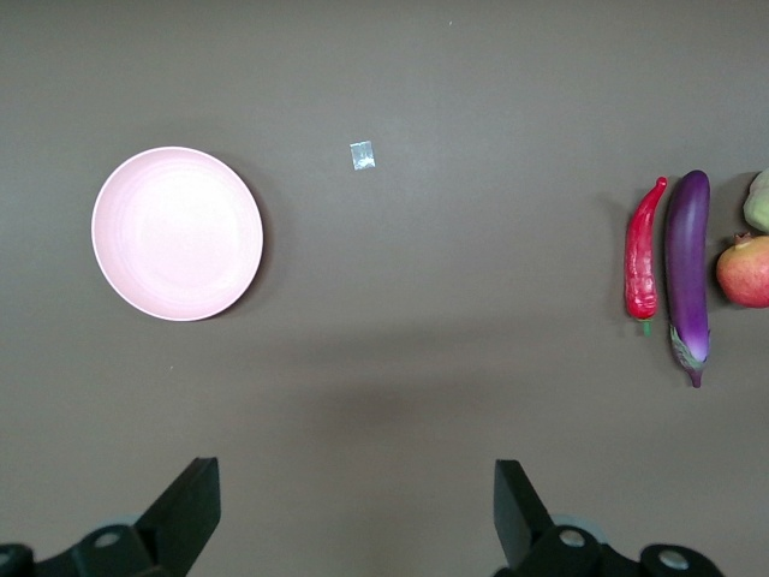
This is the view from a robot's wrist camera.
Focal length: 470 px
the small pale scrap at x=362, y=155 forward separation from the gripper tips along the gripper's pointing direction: 39.1 centimeters.
